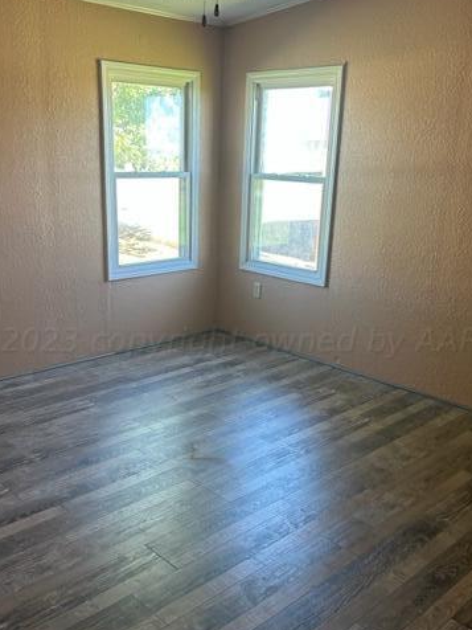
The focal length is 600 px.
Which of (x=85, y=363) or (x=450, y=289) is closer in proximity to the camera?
(x=450, y=289)

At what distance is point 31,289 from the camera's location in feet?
13.6

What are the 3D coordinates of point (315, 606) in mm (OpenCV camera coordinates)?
(279, 1025, 2058)

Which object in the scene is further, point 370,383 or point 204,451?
point 370,383

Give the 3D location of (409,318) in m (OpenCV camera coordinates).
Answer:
(1.15, 0.02, 3.99)

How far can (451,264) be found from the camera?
3.72 metres

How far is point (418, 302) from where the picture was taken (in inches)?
155

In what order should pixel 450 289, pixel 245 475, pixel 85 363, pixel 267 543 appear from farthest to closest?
pixel 85 363 → pixel 450 289 → pixel 245 475 → pixel 267 543

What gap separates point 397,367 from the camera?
13.5 ft

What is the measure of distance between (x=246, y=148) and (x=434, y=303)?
202 cm

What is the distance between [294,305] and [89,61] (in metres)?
2.28

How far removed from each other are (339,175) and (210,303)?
5.57 ft

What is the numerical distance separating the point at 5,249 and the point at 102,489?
1959 millimetres

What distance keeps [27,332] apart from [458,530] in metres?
3.04

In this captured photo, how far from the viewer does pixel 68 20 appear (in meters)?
3.97

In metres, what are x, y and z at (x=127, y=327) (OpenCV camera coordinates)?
(-0.87, 0.10, 4.75)

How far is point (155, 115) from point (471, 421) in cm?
316

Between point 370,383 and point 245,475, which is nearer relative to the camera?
point 245,475

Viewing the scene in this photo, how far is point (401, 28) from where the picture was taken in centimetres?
377

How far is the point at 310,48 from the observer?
14.1 ft

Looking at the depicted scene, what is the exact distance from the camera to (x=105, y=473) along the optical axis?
2898 mm

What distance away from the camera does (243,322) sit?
204 inches

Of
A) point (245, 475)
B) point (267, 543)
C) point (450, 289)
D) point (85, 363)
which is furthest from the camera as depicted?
point (85, 363)
